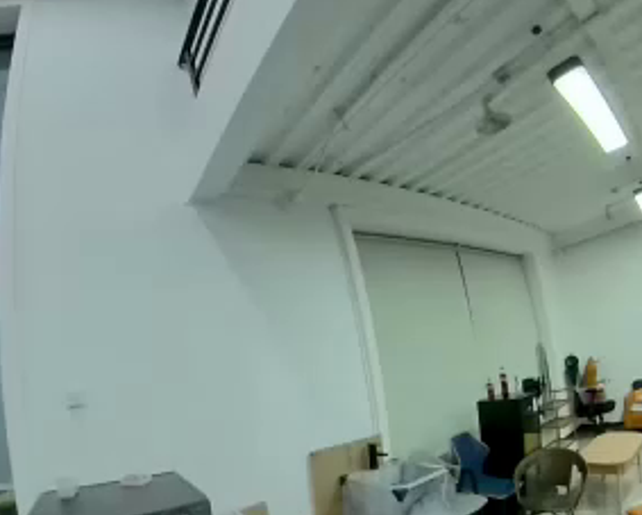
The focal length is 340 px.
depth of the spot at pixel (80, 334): 4.4 feet
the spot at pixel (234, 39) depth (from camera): 4.6 feet
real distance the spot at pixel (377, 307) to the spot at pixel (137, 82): 7.9 feet
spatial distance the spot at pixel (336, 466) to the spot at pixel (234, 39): 7.6 feet
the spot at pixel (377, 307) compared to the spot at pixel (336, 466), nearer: The spot at pixel (336, 466)
